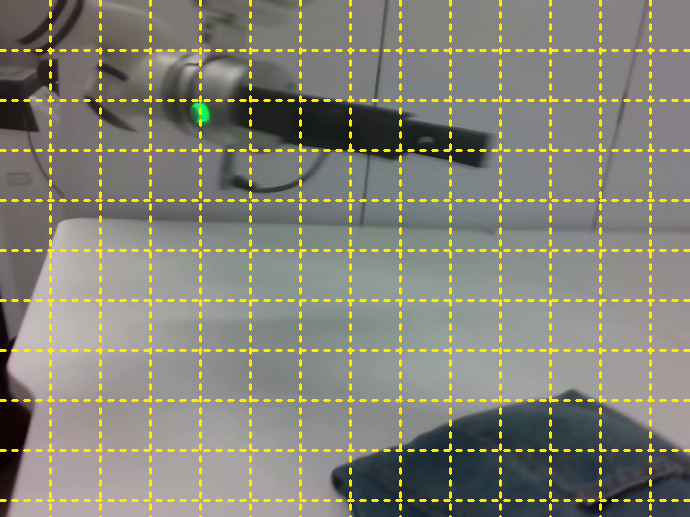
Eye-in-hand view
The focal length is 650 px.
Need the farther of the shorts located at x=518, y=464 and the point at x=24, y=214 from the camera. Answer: the point at x=24, y=214
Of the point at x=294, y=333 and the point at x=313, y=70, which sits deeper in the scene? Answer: the point at x=313, y=70
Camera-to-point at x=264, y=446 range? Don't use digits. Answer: four hundred millimetres
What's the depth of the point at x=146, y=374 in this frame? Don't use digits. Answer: four hundred seventy-one millimetres
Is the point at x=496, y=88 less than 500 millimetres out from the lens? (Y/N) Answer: N
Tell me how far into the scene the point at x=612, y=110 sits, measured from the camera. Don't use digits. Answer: nine hundred seventy-nine millimetres
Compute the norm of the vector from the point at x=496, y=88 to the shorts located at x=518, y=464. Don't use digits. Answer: six hundred fifty-two millimetres
